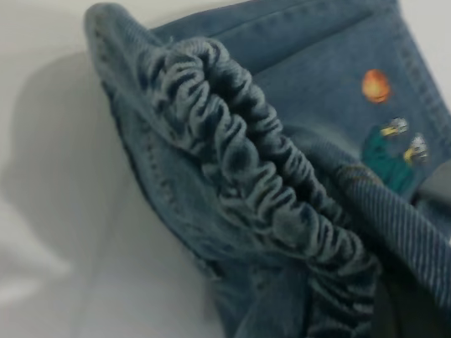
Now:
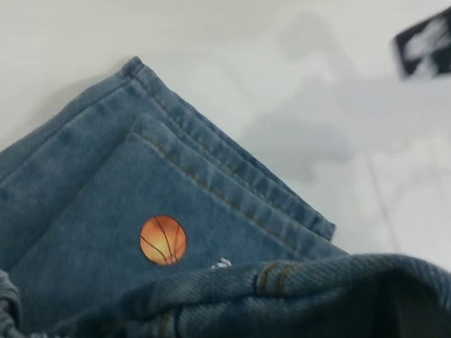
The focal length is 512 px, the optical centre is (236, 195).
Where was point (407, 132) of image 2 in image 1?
out of view
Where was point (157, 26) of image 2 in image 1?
out of view
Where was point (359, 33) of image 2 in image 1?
out of view
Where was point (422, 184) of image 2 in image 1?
out of view
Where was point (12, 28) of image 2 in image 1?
out of view
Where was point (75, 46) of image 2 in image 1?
out of view
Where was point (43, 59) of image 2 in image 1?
out of view
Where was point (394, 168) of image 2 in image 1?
out of view
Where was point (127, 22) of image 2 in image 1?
out of view
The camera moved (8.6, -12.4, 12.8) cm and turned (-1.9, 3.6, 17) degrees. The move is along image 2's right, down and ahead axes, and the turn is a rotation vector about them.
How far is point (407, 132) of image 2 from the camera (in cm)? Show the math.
Match in image 1: out of view, so can't triangulate
Estimated depth ≈ 43.2 cm
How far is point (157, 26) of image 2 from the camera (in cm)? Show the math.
Match in image 1: out of view, so can't triangulate
Estimated depth ≈ 35.1 cm
